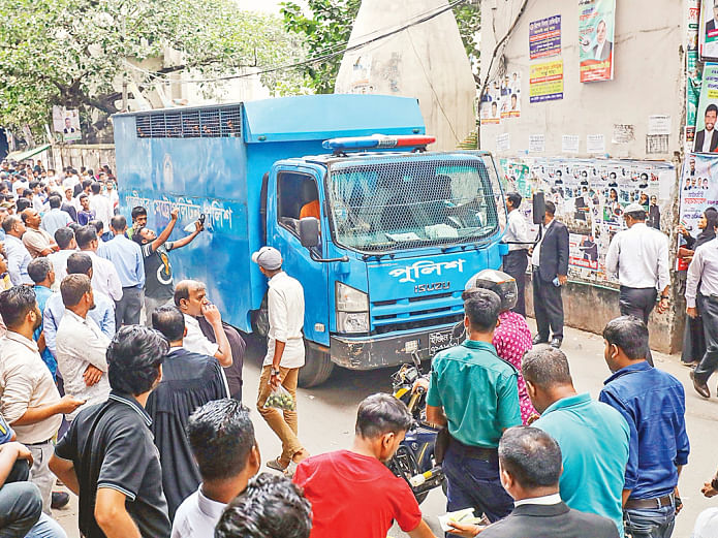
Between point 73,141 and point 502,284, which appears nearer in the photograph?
point 502,284

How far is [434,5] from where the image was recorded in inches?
592

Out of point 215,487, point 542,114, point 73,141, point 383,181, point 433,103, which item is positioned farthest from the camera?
point 73,141

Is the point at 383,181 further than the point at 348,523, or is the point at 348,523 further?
the point at 383,181

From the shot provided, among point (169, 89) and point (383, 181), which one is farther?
point (169, 89)

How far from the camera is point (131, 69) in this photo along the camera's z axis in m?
24.2

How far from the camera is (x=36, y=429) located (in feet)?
14.6

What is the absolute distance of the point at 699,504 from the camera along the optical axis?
5482mm

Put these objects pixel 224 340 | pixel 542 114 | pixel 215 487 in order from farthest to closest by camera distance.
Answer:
pixel 542 114 > pixel 224 340 > pixel 215 487

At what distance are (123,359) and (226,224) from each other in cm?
571

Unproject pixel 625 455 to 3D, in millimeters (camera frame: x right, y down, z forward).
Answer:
(1123, 788, 3279)

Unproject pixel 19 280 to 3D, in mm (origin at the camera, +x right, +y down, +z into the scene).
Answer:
(-3546, 119, 8154)

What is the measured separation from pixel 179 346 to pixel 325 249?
317 cm

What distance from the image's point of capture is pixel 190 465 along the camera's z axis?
379 centimetres

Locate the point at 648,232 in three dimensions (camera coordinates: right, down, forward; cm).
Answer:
(295, -37, 794)

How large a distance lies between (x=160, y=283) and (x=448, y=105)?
7.53 meters

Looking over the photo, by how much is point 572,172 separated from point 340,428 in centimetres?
515

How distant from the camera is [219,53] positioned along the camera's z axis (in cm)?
2470

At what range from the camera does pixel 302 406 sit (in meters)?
7.73

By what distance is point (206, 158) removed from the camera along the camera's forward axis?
9.21 metres

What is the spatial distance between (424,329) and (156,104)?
24366mm

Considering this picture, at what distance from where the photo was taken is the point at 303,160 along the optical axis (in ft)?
25.9

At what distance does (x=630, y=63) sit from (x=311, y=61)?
28.5 feet
